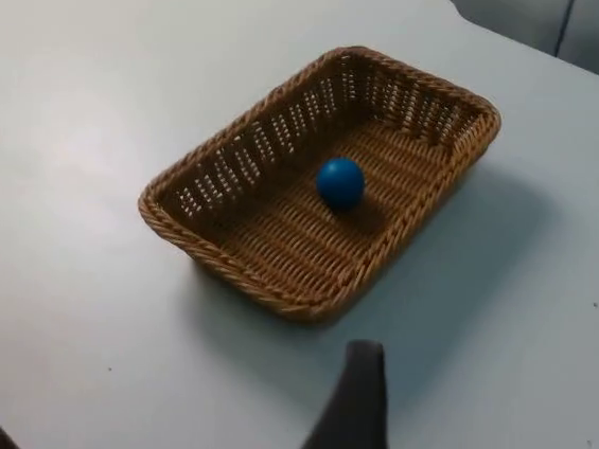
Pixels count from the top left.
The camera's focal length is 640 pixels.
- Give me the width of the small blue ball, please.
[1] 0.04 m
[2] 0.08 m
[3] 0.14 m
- [1]
